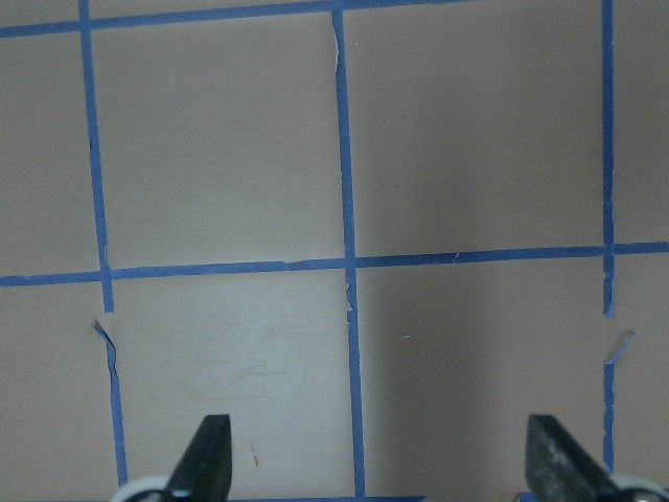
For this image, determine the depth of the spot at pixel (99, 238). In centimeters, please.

approximately 47.7 centimeters

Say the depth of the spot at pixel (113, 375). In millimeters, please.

approximately 487 millimeters

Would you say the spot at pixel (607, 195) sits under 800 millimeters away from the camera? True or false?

true

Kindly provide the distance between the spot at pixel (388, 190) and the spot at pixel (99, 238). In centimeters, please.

approximately 28.6 centimeters

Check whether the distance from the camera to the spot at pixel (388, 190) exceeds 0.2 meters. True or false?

true

